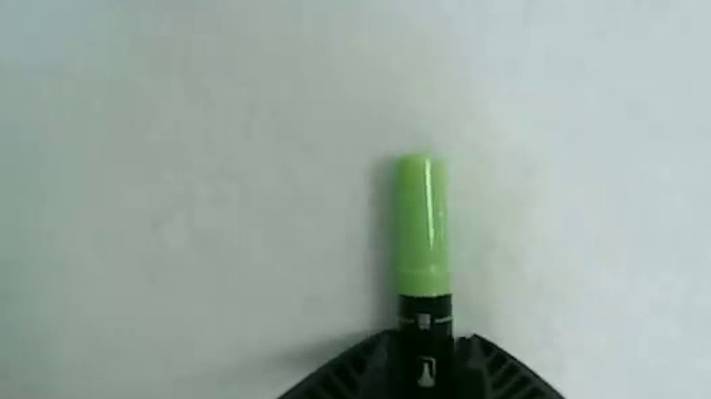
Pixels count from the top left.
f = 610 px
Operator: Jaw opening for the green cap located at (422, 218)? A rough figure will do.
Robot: about 1 centimeter
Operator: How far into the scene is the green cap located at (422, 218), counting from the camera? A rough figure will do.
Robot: about 12 centimeters
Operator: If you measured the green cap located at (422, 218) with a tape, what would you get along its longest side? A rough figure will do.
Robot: about 3 centimeters
